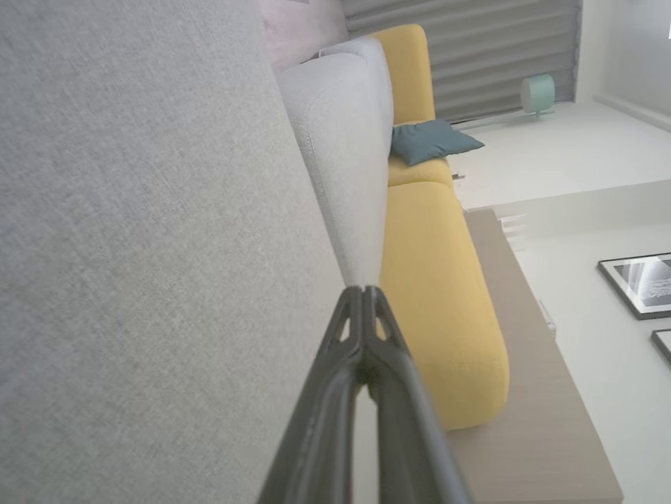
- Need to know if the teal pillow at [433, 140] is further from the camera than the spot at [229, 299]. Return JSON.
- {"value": true}
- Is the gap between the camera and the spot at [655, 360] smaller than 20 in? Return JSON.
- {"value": false}
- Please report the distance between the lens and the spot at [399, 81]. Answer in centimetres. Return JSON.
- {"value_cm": 261.8}
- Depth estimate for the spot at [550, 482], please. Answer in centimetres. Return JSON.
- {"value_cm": 75.6}
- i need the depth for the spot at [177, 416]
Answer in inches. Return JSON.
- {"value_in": 7.0}
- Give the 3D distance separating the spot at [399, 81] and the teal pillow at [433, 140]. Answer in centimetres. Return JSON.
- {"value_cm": 100.0}
